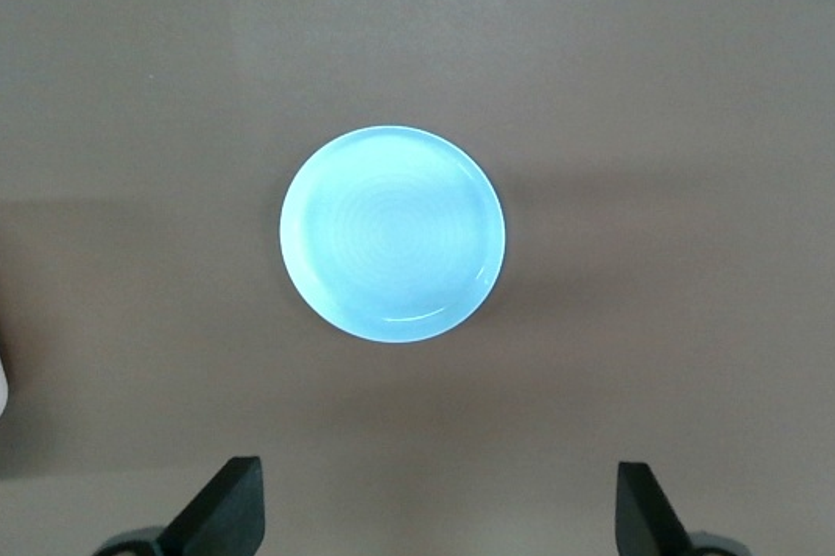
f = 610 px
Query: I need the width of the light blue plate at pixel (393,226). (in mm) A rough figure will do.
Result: 183
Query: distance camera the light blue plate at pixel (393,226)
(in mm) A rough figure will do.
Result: 506
